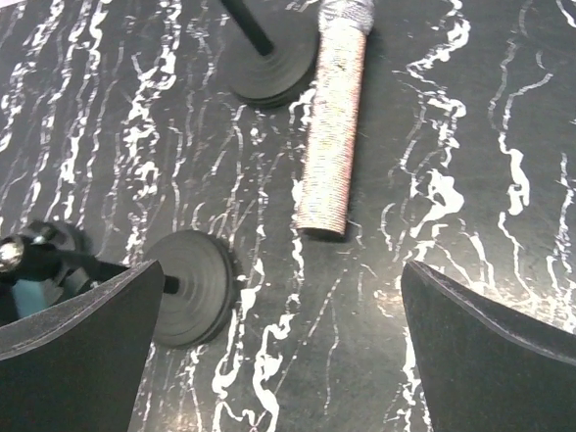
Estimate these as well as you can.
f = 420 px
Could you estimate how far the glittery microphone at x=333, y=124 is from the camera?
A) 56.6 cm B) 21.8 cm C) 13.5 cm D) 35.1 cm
D
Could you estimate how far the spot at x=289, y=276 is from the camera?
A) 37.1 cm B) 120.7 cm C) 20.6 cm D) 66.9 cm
A
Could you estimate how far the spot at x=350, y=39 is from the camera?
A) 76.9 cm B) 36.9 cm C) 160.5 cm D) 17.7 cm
B
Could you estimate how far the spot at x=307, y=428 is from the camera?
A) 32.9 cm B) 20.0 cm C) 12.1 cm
A
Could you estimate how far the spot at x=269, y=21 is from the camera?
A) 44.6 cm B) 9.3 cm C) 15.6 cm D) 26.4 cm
A
